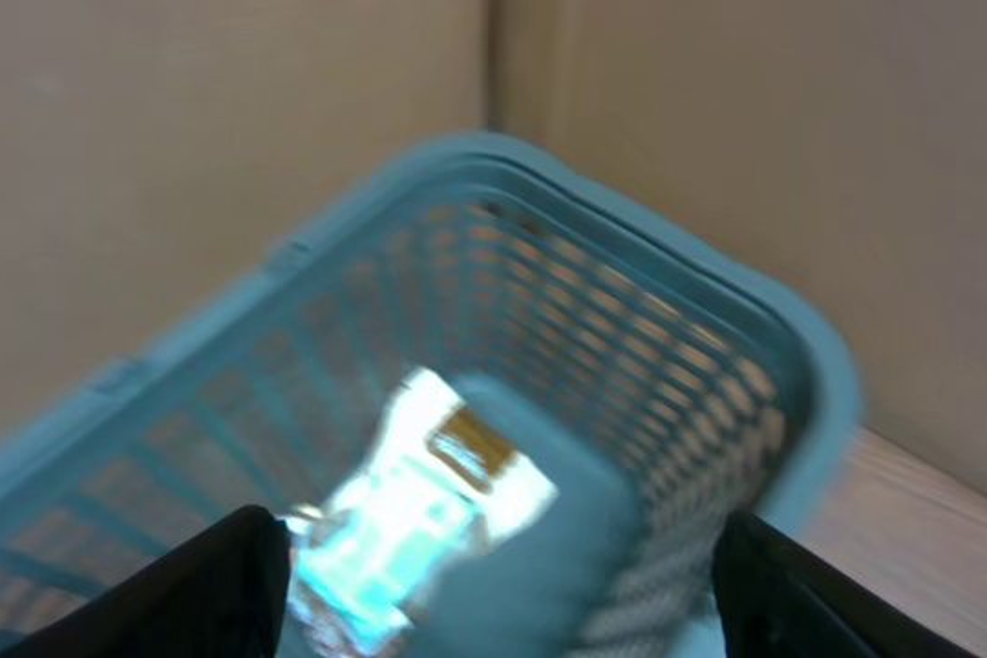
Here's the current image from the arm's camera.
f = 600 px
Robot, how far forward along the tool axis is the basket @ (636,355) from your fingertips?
30 centimetres.
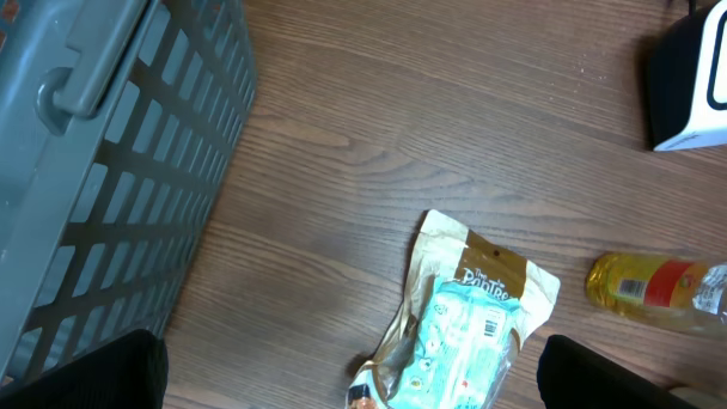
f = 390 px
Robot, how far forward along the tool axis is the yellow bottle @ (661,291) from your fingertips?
18 centimetres.
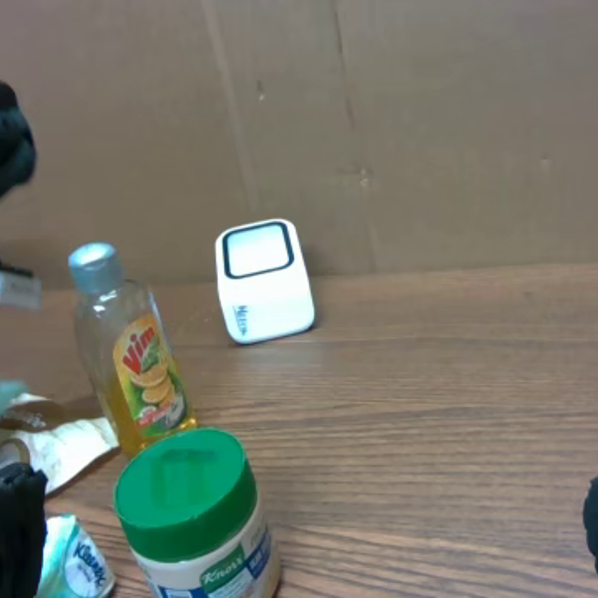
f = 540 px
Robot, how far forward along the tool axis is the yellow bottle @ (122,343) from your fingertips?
25 centimetres.
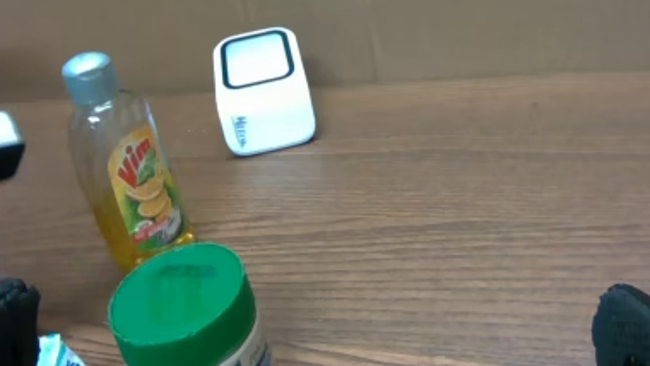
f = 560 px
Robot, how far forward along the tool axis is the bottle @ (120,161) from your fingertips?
25 centimetres.
